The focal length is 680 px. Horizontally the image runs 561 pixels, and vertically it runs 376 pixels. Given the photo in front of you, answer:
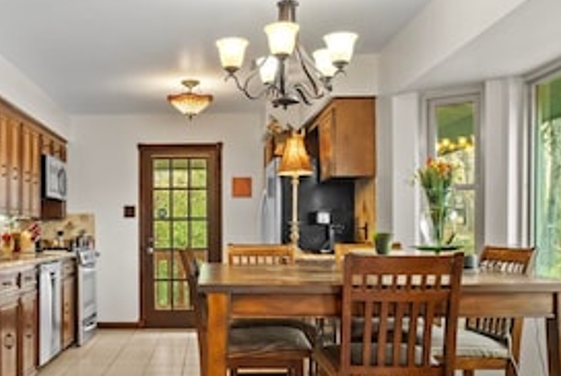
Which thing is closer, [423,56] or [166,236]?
[423,56]

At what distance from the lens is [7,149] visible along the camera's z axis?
17.0 ft

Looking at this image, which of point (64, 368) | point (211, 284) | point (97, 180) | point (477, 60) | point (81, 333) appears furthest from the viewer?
point (97, 180)

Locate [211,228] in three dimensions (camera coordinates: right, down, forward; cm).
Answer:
(-79, 46, 751)

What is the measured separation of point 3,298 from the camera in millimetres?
4073

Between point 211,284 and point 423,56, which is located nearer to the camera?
point 211,284

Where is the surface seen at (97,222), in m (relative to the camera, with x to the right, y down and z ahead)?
(-2.04, 0.38, 7.33)

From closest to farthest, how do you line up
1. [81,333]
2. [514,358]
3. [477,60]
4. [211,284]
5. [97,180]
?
[211,284]
[514,358]
[477,60]
[81,333]
[97,180]

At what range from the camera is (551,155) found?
4.21 metres

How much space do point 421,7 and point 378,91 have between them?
1086 millimetres

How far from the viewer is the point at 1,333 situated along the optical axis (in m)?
4.00

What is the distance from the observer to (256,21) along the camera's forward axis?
4.44m

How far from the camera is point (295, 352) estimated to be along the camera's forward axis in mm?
2835

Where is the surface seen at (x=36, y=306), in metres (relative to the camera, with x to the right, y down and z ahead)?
(-1.86, 0.90, 4.90)

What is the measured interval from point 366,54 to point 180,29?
1.53 m

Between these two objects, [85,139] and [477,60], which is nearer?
[477,60]

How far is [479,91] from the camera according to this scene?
186 inches

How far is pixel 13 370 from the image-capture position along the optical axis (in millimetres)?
4240

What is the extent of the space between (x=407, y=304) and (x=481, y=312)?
1.10 feet

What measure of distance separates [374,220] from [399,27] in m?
1.38

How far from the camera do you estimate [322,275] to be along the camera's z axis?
277cm

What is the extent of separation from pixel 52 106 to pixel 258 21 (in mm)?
3017

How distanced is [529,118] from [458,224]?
0.80m
